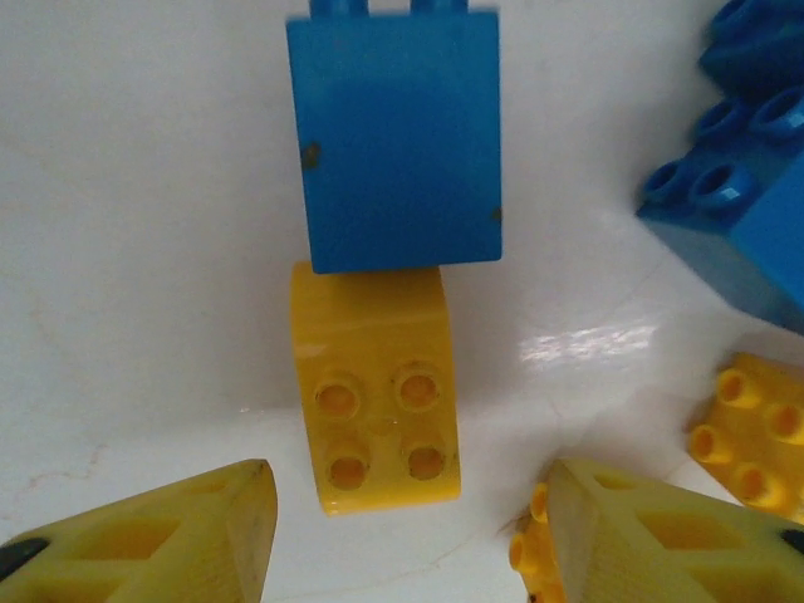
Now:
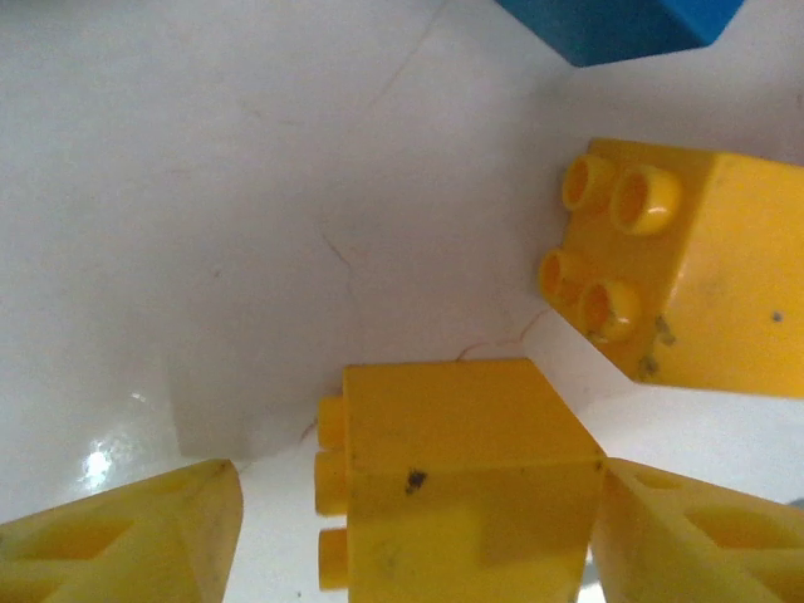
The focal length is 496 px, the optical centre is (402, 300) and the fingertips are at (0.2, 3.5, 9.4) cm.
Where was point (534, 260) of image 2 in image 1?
[683, 423]
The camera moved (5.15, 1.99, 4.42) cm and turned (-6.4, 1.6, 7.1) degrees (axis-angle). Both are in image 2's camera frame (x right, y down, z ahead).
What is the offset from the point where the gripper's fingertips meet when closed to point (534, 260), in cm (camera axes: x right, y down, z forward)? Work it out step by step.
In image 1: (683, 423)
Lens distortion: small
Corrected for the turn = (683, 423) rotated by (6.4, -1.6, -7.1) degrees = (670, 331)
Parallax in x = 670 - 534 = 136 px
Pixels from centre = 670 - 402 = 268 px
Depth = (focal length * move right - pixels from centre * move ahead) / parallax = (496 * 5.15 - 268 * 4.42) / 136 = (2554.4 - 1184.56) / 136 = 1369.84 / 136 = 10.1 cm
Right of the camera = (x - centre x) * depth / focal length = (534 - 402) * 10.1 / 496 = 2.7 cm
Down from the camera = (y - centre y) * depth / focal length = (260 - 300) * 10.1 / 496 = -0.8 cm
Offset = (right, down, depth) - fingertips = (2.7, -0.8, 10.1) - (0.2, 3.5, 9.4) = (2.5, -4.3, 0.7) cm
Between the fingers? no
